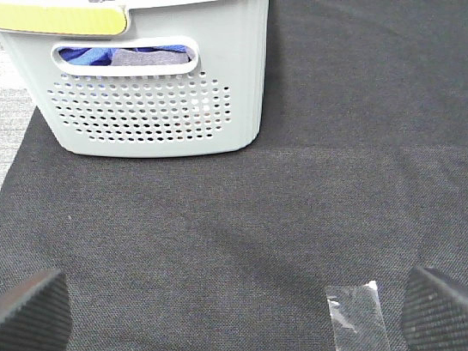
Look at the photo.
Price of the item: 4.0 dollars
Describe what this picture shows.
A light grey plastic basket with cloth inside stands on a dark fabric surface, with a clear strip lying near the bottom edge and gripper fingers at the lower corners.
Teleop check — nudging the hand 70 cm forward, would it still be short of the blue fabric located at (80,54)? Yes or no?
No.
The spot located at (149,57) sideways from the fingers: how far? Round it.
Left by 7 cm.
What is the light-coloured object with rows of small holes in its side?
It is a plastic basket.
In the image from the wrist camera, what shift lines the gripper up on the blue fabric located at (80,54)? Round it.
Left by 13 cm, then up by 5 cm.
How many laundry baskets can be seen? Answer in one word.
One
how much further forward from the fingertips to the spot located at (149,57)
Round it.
Approx. 30 cm.
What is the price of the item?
4.0 dollars
